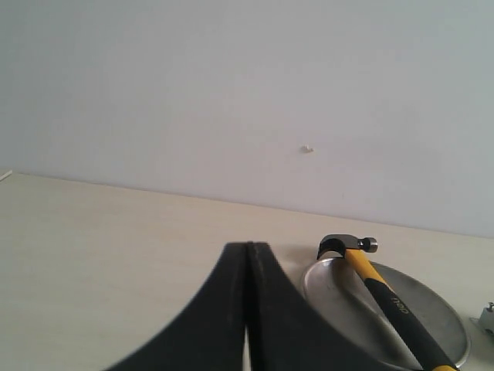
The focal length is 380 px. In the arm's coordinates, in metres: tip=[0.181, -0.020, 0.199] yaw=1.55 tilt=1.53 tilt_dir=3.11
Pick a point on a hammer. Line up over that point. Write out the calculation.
Hammer: at (426, 349)
Spot straight below the gripper: below the picture
Offset right in the picture ≈ 0.213 m
Offset up in the picture ≈ 0.180 m
Picture right, in the arm's axes = (cos(yaw), sin(yaw)) = (cos(1.55), sin(1.55)) = (0.021, 1.000)
Picture up, in the arm's axes = (-sin(yaw), cos(yaw)) = (-1.000, 0.021)
Move = offset right × picture right + offset up × picture up = 0.213 × (0.021, 1.000) + 0.180 × (-1.000, 0.021) = (-0.176, 0.217) m
New position = tip + move = (0.181, -0.020) + (-0.176, 0.217) = (0.005, 0.197) m
Distance to move = √((-0.176)² + 0.217²) = 0.279 m
Lined up before moving (within 0.02 m)? 0.279 ≥ 0.02, so no
